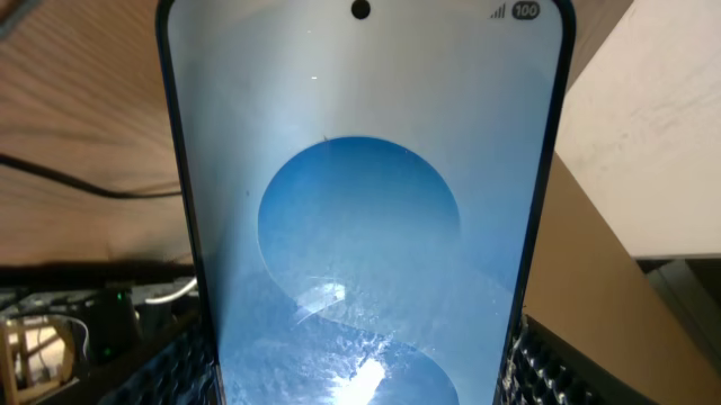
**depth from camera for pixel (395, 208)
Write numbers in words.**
Eight centimetres

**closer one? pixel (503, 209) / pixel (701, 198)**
Pixel (503, 209)

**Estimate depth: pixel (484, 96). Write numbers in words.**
Seven centimetres

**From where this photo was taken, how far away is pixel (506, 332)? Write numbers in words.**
Nine centimetres

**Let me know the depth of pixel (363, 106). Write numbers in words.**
Seven centimetres

